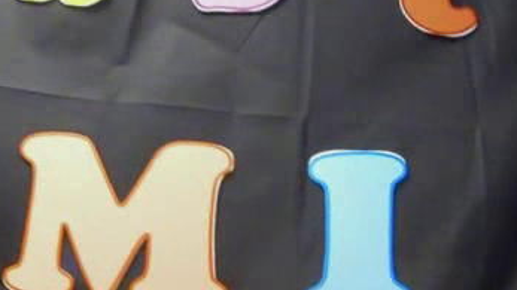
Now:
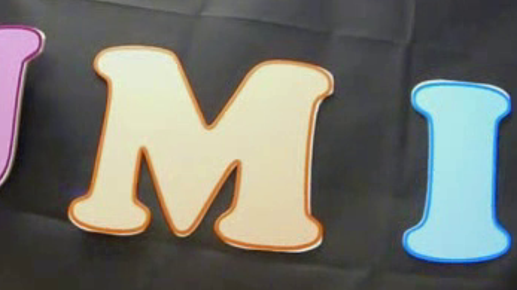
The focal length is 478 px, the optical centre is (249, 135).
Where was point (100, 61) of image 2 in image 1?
[26, 147]
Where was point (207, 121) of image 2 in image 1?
[120, 198]
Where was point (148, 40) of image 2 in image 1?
[67, 127]
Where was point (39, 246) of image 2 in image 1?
out of view
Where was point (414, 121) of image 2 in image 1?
[312, 190]
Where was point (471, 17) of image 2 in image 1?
[366, 85]
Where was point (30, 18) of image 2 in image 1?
out of view
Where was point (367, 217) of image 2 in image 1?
[271, 279]
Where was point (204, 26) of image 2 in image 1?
[117, 111]
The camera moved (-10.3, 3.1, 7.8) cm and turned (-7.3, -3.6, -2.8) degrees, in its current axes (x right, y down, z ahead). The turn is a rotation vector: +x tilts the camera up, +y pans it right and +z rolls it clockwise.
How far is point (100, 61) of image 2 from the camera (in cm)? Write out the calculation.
Same point in image 1: (26, 147)
Lens distortion: too large to triangulate
Depth ≈ 68.2 cm
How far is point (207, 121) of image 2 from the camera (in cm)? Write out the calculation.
Same point in image 1: (120, 198)
Lens distortion: too large to triangulate
Depth ≈ 67.0 cm
